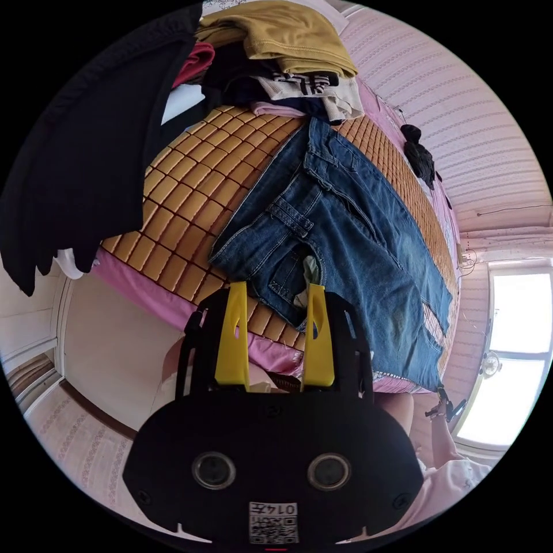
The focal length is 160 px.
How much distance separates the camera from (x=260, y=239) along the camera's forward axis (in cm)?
19.8

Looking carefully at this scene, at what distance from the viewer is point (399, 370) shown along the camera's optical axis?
353 millimetres

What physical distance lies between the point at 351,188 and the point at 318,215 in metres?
0.11

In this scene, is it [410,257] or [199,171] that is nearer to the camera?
[199,171]

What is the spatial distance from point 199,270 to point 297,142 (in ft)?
0.90

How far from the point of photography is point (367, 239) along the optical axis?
250 millimetres

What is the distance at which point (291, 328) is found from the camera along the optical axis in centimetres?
22.5

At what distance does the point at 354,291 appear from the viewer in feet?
0.78

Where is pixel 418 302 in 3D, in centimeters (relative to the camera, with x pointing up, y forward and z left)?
(-5.9, 36.6, -40.9)

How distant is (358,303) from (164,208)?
31.5 cm

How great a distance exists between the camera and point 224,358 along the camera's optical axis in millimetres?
68

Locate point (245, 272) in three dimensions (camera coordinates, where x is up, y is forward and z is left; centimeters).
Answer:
(1.1, 19.1, 4.0)

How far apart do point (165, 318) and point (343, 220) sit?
30.1cm

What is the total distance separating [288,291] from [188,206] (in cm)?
17.2

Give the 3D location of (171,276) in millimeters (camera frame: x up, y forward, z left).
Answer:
(7, 171, 128)

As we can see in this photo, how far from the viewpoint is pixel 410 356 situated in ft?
1.23

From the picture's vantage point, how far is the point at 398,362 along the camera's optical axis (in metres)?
0.34

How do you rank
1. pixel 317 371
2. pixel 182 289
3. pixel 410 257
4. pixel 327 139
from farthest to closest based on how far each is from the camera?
pixel 410 257
pixel 327 139
pixel 182 289
pixel 317 371

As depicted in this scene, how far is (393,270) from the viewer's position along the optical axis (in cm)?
27.1

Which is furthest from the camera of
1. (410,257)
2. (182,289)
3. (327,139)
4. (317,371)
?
(410,257)

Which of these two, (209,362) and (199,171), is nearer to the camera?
(209,362)

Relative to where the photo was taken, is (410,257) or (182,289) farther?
(410,257)

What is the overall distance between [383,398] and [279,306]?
27.30 inches
